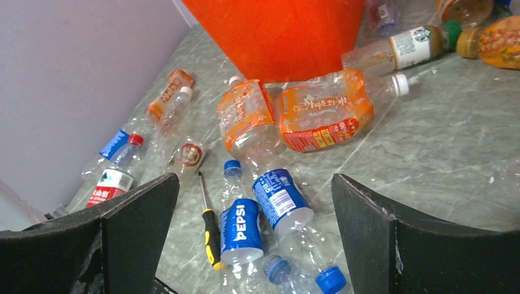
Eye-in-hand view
Would tapping the bottle near 394,53 from the left move it closer to the middle of the image?
=> no
After a quarter turn to the right, which edge would the bottle near 394,53 be closer to, the top or bottom?
=> bottom
